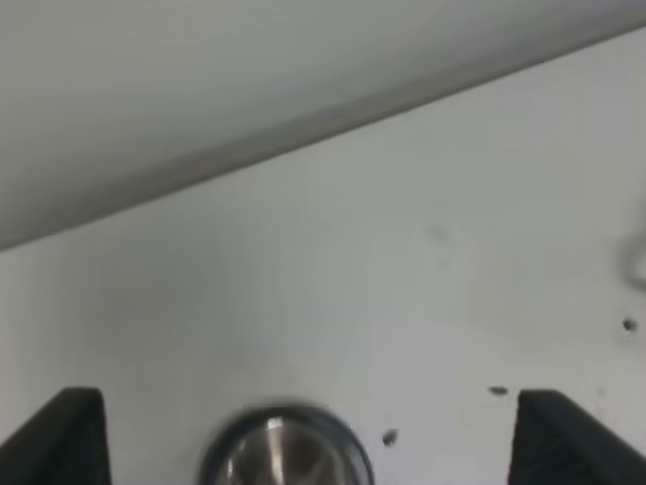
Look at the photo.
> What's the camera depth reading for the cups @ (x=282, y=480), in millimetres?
433
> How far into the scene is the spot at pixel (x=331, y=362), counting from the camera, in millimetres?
477
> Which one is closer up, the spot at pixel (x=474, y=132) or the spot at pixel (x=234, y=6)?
spot at pixel (x=234, y=6)
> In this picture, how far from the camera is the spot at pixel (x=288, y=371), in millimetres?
472
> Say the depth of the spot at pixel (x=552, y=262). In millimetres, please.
526
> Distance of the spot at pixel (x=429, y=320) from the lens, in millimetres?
497
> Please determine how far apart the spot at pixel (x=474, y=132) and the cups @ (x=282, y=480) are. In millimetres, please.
277
